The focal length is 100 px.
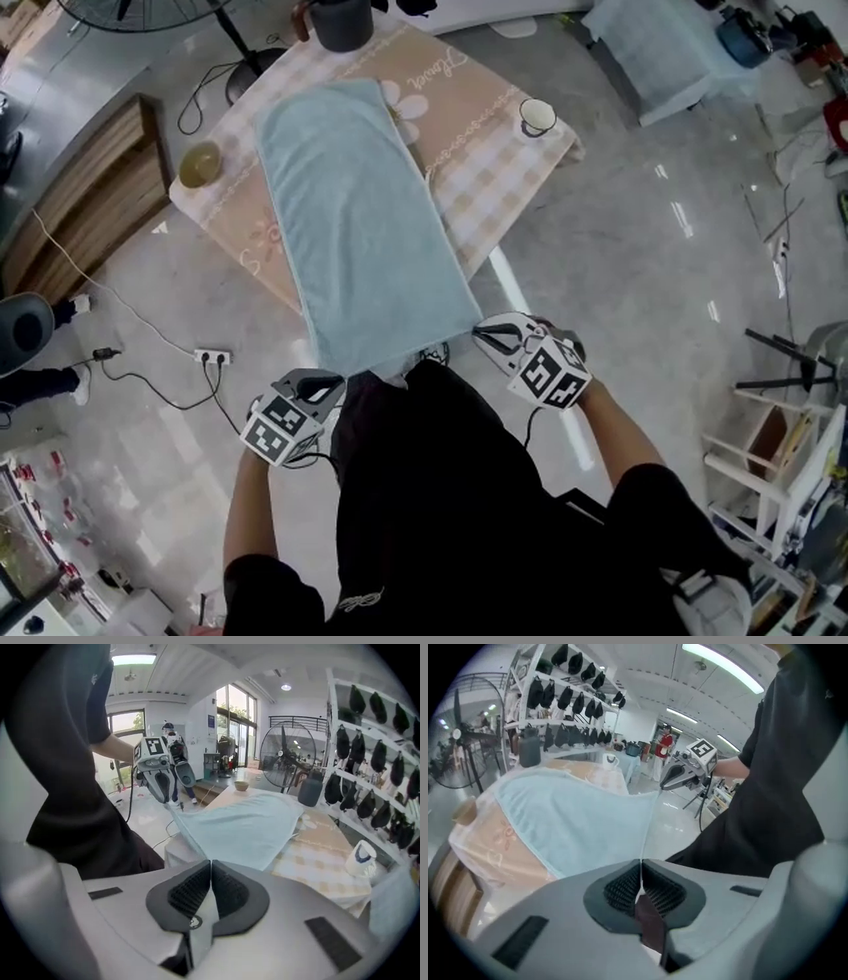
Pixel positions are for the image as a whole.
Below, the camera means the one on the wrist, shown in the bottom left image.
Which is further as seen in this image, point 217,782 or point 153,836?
point 217,782

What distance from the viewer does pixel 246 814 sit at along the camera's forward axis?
40.6 centimetres

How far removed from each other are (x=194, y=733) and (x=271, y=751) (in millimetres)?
2578

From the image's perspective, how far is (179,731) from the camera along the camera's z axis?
2.24m

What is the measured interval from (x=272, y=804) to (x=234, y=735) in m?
5.14

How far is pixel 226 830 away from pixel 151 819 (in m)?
1.98

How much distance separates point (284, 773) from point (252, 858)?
127.9cm

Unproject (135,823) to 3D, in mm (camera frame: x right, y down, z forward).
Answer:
(-1492, 241, 1733)

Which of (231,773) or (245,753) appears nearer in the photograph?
(231,773)

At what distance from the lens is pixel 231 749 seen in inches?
136.74

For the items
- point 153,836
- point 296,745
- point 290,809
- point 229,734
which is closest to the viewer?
point 290,809

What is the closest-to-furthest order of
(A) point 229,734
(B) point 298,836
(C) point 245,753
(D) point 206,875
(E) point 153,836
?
(D) point 206,875, (B) point 298,836, (E) point 153,836, (A) point 229,734, (C) point 245,753

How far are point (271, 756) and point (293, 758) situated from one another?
300 millimetres

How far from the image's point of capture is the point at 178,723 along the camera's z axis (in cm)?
216.5

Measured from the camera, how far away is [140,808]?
219.6cm

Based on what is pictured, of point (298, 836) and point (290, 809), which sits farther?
point (290, 809)

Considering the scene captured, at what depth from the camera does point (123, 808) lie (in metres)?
2.06

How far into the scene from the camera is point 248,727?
168.37 inches

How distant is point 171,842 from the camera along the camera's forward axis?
0.977ft

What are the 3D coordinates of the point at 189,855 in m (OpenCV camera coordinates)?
(-0.056, 0.119, 0.262)

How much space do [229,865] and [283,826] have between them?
0.36 meters

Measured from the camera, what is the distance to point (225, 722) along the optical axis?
3455 millimetres

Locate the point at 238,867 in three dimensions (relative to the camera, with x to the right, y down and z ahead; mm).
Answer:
(28, 54, 87)
